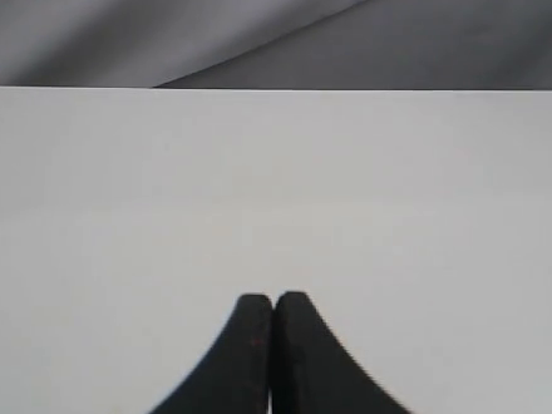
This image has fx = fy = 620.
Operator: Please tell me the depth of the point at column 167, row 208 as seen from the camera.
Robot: 48.0 cm
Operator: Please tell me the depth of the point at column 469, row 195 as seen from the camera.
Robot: 52.0 cm
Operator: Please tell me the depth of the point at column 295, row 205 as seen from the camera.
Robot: 49.4 cm
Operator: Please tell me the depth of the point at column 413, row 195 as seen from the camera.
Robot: 51.5 cm
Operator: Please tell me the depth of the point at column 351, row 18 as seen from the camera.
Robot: 92.9 cm
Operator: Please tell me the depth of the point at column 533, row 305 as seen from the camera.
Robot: 40.5 cm
